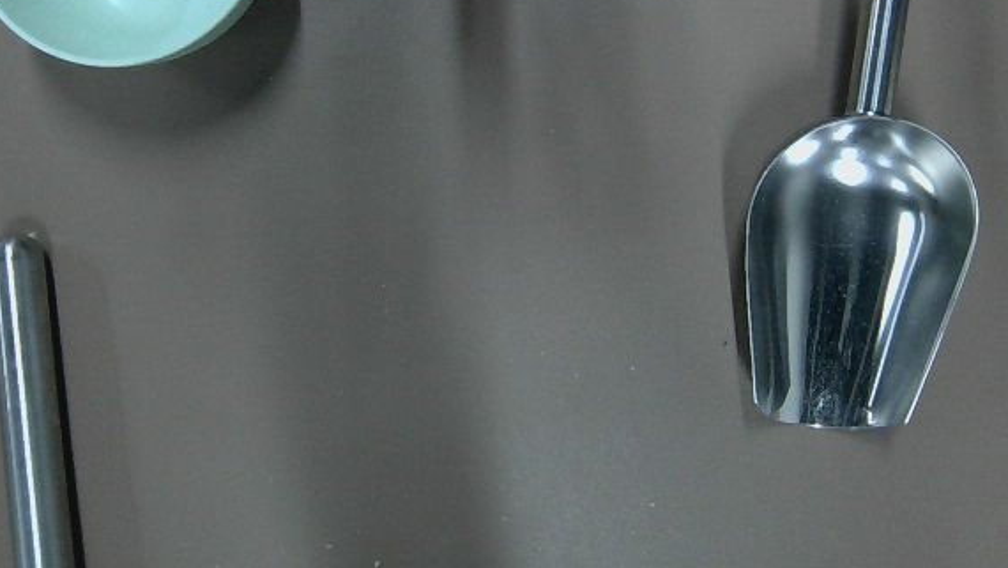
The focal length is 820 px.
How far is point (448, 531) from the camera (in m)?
0.39
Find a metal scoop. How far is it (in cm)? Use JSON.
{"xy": [862, 220], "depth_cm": 35.7}
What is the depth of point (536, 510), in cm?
38.6
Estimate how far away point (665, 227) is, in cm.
38.9
